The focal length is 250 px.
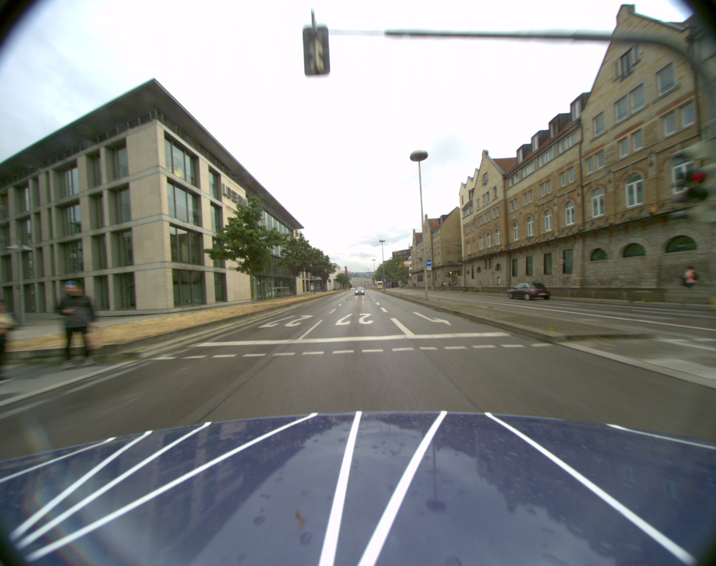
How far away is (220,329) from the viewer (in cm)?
982

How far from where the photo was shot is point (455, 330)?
8.82 metres

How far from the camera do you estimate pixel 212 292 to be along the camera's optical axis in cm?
2486

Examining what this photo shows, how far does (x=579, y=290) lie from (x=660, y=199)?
7654 millimetres

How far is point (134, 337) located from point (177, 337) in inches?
45.4

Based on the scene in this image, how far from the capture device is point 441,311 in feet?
47.2

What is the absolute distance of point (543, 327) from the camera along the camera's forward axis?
7855 millimetres

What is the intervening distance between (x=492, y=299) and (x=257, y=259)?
70.9 ft

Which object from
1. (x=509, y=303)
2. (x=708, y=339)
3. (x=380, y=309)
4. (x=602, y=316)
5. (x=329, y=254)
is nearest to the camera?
(x=708, y=339)

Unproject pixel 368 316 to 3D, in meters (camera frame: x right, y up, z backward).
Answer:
(0.50, -1.67, -13.69)

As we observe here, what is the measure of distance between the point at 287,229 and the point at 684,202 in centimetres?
5441

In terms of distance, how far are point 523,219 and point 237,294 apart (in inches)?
1436

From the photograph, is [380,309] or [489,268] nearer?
[380,309]

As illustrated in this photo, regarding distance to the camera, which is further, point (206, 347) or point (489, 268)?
point (489, 268)

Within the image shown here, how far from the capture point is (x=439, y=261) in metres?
67.1

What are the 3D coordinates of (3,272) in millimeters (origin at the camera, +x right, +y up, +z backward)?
(-42448, 1582, -29978)

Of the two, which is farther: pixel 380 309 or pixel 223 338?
pixel 380 309

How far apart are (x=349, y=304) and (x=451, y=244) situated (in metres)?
50.2

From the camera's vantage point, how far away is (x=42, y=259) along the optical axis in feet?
87.9

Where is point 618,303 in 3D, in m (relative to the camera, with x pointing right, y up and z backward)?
(16.26, -1.13, -15.79)

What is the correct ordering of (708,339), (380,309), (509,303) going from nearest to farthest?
(708,339)
(380,309)
(509,303)

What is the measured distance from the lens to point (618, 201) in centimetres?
2008

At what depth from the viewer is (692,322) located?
8763mm
